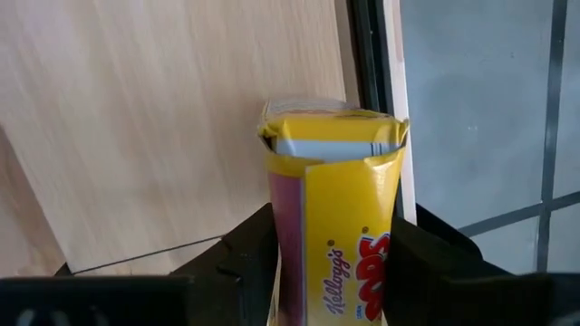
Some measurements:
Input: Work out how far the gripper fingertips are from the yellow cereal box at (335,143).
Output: I estimate 50 millimetres.
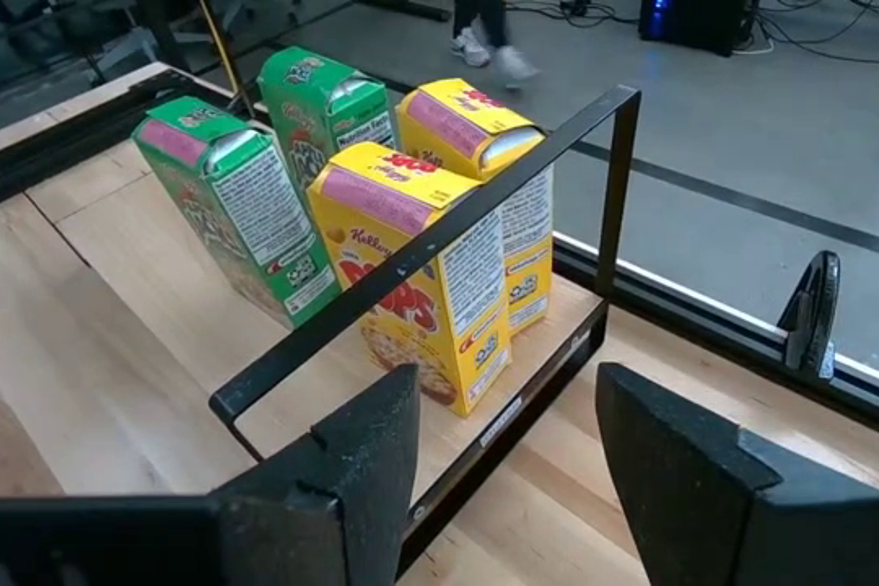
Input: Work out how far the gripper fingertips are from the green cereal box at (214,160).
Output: I estimate 199 millimetres.
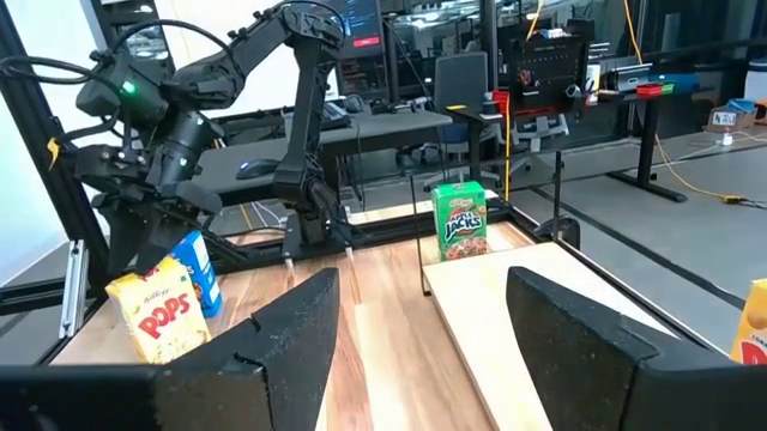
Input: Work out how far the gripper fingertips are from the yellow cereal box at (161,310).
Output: I estimate 439 millimetres.
